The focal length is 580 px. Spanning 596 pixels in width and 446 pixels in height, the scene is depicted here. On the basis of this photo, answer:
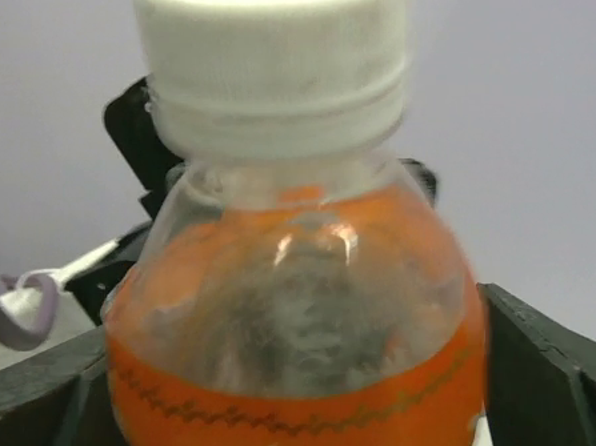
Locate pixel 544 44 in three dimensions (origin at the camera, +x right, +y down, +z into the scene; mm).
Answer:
(269, -194, 607)

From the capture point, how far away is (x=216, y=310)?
0.299 feet

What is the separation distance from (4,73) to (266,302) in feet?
1.821

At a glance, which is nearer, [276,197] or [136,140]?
[276,197]

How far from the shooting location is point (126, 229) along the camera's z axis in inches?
25.00

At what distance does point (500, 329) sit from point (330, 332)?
2.10 inches

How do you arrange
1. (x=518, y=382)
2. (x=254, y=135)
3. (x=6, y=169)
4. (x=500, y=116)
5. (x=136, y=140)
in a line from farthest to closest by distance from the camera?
(x=500, y=116) → (x=6, y=169) → (x=136, y=140) → (x=518, y=382) → (x=254, y=135)

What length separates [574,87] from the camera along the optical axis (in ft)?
2.075

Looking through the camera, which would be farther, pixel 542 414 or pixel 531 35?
pixel 531 35

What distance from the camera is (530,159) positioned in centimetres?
66.3

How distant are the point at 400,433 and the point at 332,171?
44mm

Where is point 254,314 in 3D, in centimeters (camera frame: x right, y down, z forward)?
(-0.7, 1.4, 9.0)

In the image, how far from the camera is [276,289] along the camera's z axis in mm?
91

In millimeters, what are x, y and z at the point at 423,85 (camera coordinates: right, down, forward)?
(135, -147, 610)

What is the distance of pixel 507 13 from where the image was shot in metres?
0.588

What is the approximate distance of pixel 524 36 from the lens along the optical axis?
0.600 metres

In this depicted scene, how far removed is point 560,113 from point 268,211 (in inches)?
25.27

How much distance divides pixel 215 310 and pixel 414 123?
1.856 feet

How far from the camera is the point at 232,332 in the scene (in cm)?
9.0

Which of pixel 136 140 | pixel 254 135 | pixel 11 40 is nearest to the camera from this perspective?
pixel 254 135

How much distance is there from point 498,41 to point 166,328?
596 millimetres

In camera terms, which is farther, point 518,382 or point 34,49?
point 34,49

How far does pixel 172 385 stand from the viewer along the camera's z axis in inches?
3.56
